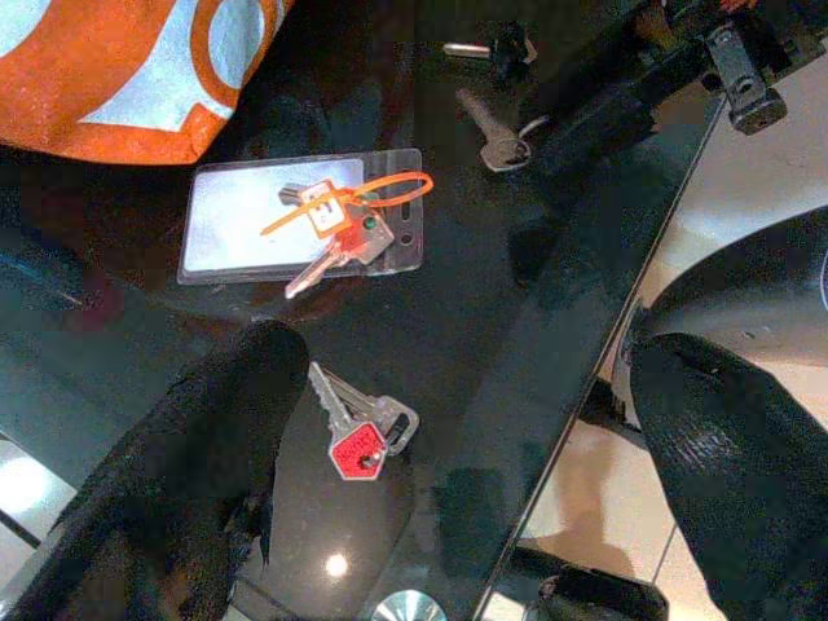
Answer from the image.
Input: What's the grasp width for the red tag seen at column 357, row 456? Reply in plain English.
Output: 21 millimetres wide.
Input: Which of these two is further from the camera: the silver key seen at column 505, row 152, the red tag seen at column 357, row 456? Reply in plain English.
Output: That would be the silver key.
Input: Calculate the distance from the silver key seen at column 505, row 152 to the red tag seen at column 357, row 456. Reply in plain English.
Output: Around 150 millimetres.
